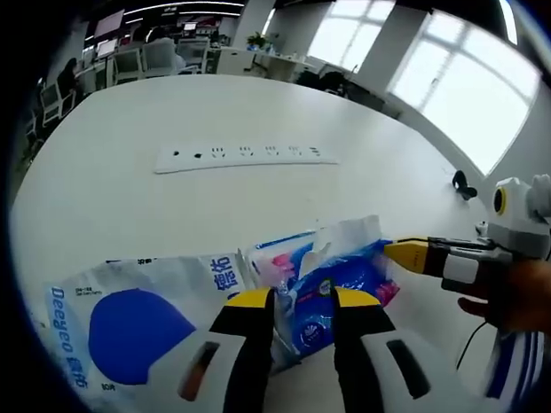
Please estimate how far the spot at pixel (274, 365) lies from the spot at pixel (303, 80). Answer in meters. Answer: 2.686 m
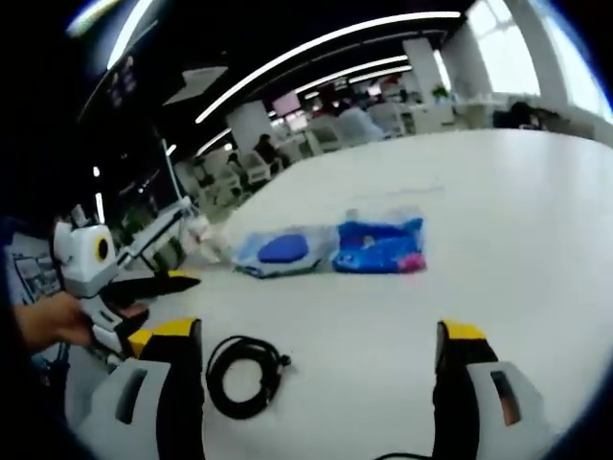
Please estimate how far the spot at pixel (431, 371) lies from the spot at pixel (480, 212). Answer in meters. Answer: 0.269 m
